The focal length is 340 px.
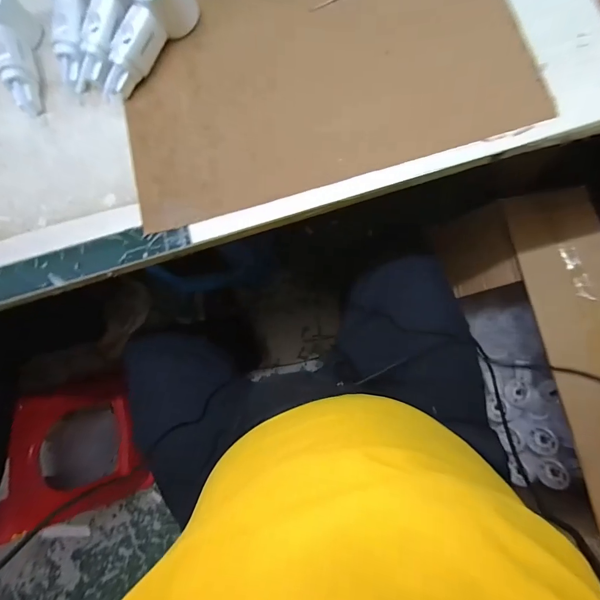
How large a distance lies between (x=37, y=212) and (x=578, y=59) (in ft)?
2.025

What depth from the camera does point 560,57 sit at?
33.8cm

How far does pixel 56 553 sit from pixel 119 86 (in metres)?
1.386

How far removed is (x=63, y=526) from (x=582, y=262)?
1.575 m

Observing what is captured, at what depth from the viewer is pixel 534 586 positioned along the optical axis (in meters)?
0.171

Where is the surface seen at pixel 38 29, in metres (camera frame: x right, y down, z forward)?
(-0.335, -0.349, 0.430)

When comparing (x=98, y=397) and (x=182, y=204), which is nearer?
(x=182, y=204)

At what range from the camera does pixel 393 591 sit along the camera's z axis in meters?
0.178

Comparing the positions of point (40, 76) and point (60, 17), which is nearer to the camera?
point (60, 17)

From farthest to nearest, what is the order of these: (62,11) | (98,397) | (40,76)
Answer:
1. (98,397)
2. (40,76)
3. (62,11)

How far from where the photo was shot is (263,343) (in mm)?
1049

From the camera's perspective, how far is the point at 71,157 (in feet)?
1.361

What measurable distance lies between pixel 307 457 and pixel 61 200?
40.7 centimetres

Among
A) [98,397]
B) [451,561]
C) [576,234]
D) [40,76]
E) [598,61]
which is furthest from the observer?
[98,397]

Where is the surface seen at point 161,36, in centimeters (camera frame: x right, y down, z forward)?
(-16.1, -30.8, 38.8)

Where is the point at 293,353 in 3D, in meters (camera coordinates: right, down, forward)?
(-0.017, 0.162, 1.050)

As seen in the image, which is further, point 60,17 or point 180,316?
point 180,316

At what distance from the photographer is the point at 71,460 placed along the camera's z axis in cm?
107.7

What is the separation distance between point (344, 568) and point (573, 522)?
741 millimetres

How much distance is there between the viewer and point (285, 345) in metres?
1.055

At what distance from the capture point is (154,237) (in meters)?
0.378

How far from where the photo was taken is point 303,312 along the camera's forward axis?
105.4 cm

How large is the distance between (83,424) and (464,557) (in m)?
1.231
